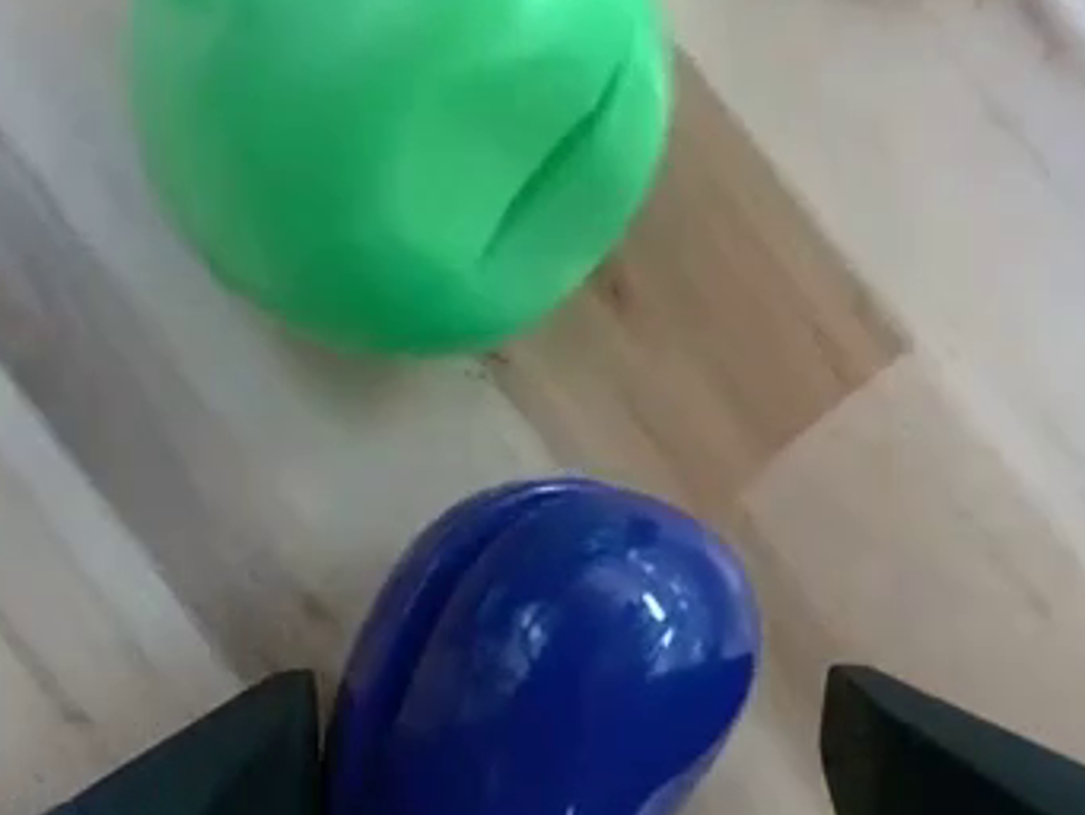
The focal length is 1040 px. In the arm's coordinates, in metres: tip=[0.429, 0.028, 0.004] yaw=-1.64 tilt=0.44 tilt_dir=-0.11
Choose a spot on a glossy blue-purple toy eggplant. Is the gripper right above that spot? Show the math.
Glossy blue-purple toy eggplant: at (529, 740)
Spot straight below the gripper: (582, 715)
Offset right in the picture ≈ -0.007 m
Offset up in the picture ≈ 0.000 m
Picture right, in the arm's axes = (cos(yaw), sin(yaw)) = (cos(-1.64), sin(-1.64)) = (-0.069, -0.998)
Picture up, in the arm's axes = (-sin(yaw), cos(yaw)) = (0.998, -0.069)
Move = offset right × picture right + offset up × picture up = -0.007 × (-0.069, -0.998) + 0.000 × (0.998, -0.069) = (0.000, 0.007) m
New position = tip + move = (0.429, 0.028) + (0.000, 0.007) = (0.429, 0.035) m
Distance to move = √(0.000² + 0.007²) = 0.007 m
Lined up (within 0.02 m)? 0.007 < 0.02, so yes
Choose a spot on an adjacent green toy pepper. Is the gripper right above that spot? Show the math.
Adjacent green toy pepper: at (405, 132)
Spot straight below the gripper: (582, 715)
Offset right in the picture ≈ -0.017 m
Offset up in the picture ≈ 0.048 m
Picture right, in the arm's axes = (cos(yaw), sin(yaw)) = (cos(-1.64), sin(-1.64)) = (-0.069, -0.998)
Picture up, in the arm's axes = (-sin(yaw), cos(yaw)) = (0.998, -0.069)
Move = offset right × picture right + offset up × picture up = -0.017 × (-0.069, -0.998) + 0.048 × (0.998, -0.069) = (0.049, 0.014) m
New position = tip + move = (0.429, 0.028) + (0.049, 0.014) = (0.478, 0.042) m
Distance to move = √(0.049² + 0.014²) = 0.051 m
Lined up (within 0.02 m)? 0.051 ≥ 0.02, so no
